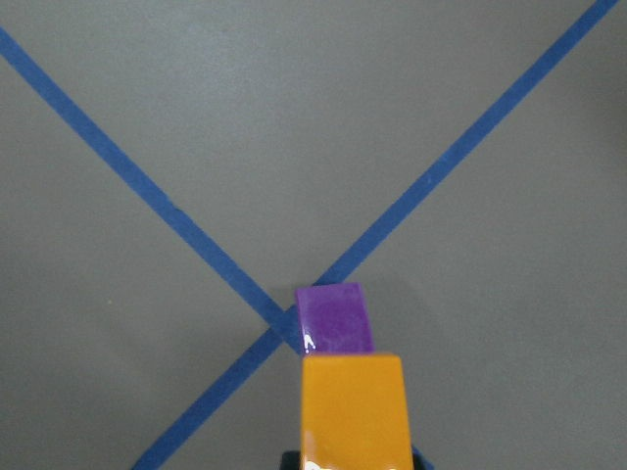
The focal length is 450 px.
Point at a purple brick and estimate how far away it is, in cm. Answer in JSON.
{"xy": [335, 316], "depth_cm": 20.2}
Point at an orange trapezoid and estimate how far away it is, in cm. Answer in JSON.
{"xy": [354, 412], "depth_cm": 14.0}
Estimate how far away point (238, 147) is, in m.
0.24
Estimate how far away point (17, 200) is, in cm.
22.3
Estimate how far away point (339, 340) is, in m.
0.20
